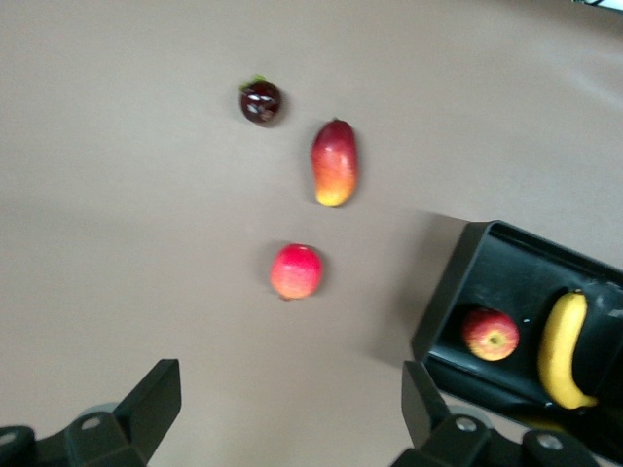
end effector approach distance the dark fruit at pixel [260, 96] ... 15in.
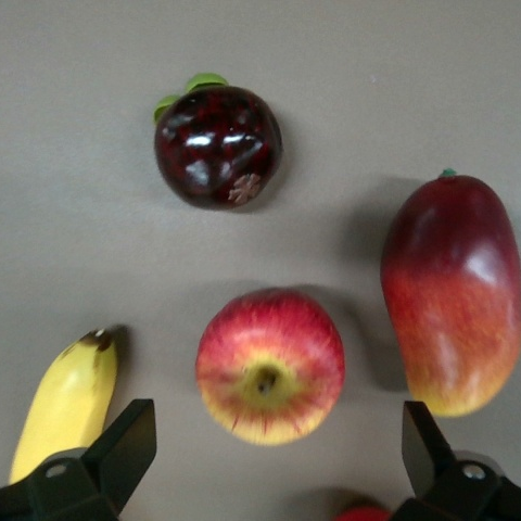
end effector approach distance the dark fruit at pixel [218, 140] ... 1in.
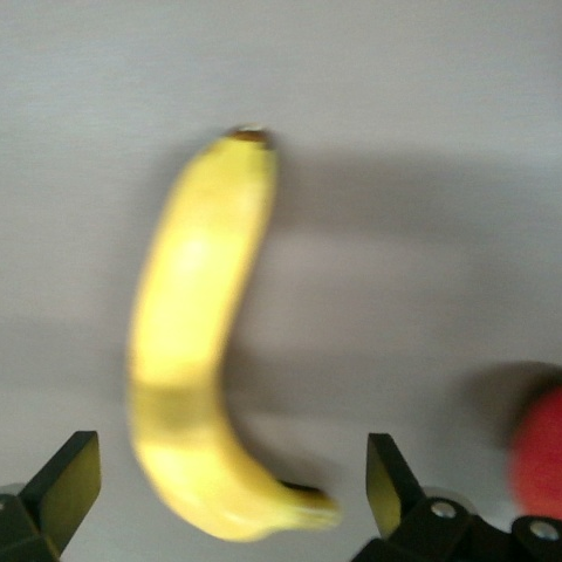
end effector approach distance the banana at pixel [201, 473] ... 1in.
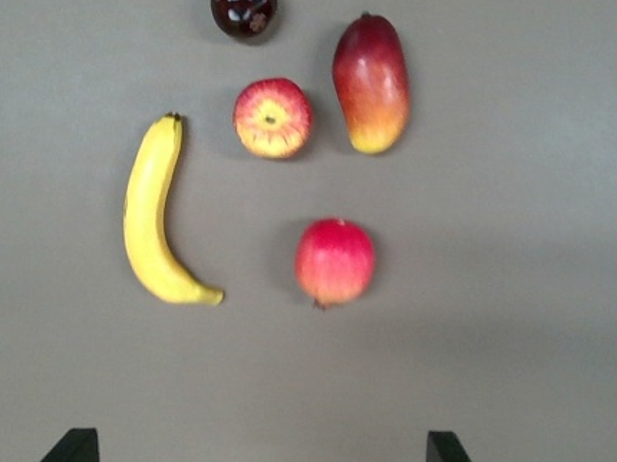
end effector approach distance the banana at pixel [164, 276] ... 15in.
